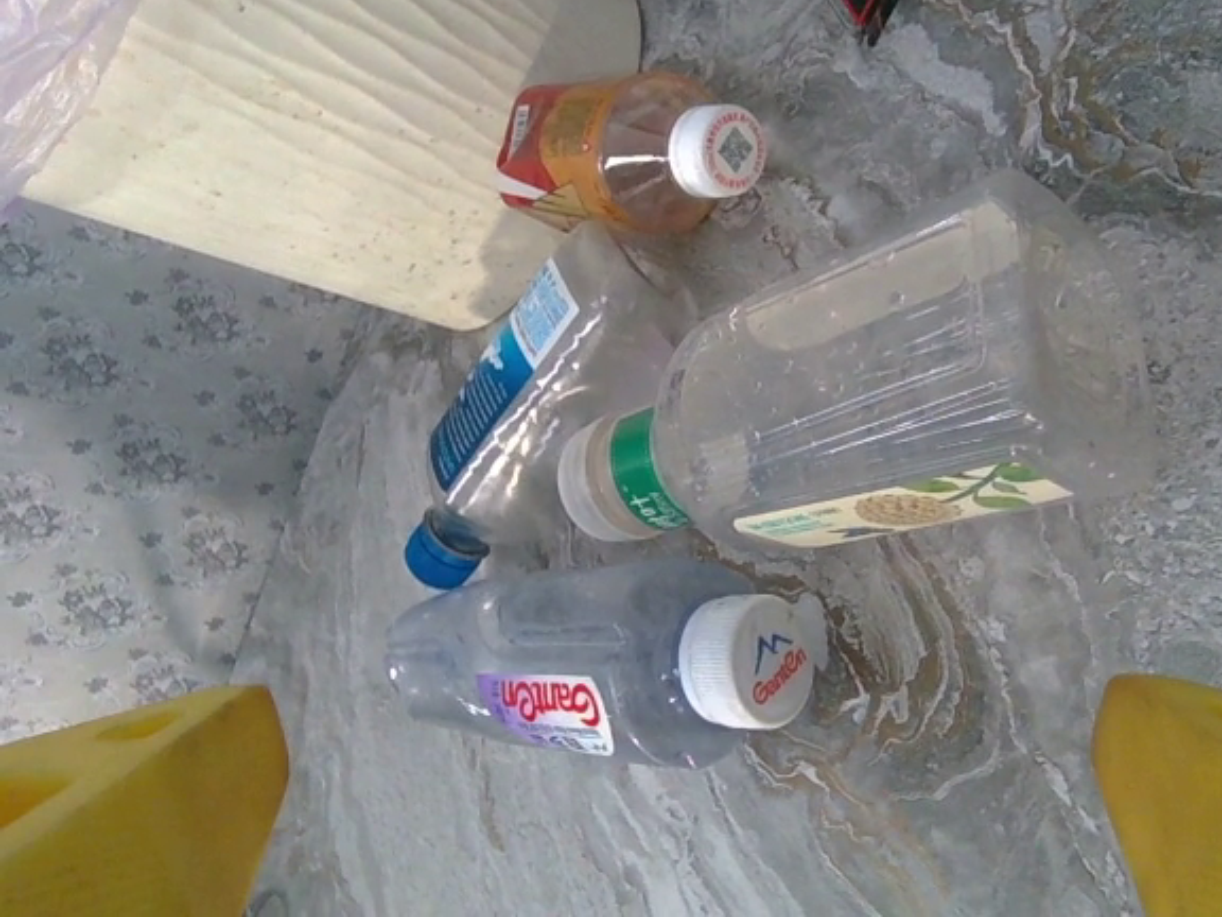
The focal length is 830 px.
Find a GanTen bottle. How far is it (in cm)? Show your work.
Position in the image: (605, 684)
Opposite edges: (593, 754), (620, 565)
Size in pixels = sqrt((620 - 593)^2 + (754 - 565)^2) = 191 px
Actual size: about 4.9 cm
Depth = focal length * actual size / size in pixels = 830 * 4.9 / 191 = 21.3 cm
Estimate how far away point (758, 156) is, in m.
0.282
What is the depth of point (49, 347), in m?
0.577
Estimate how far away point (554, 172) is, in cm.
32.0
